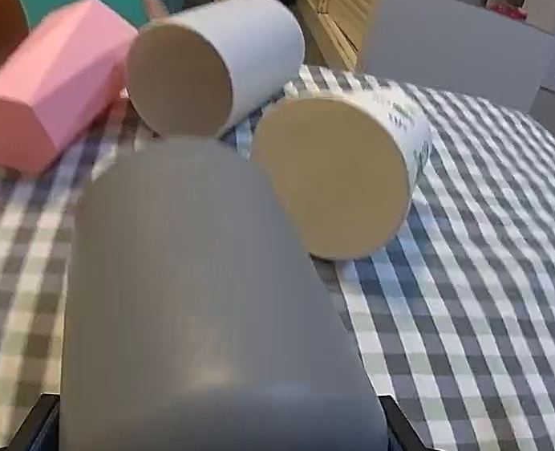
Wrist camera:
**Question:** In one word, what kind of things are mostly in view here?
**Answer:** Cups

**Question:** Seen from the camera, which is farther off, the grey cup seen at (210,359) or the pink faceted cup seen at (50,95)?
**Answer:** the pink faceted cup

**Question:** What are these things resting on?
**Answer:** They are resting on a checked cloth.

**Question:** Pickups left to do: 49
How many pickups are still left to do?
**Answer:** 49 pickups

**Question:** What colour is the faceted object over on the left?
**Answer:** The faceted object on the left is pink.

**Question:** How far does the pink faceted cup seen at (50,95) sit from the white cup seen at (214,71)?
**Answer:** 7.9 cm

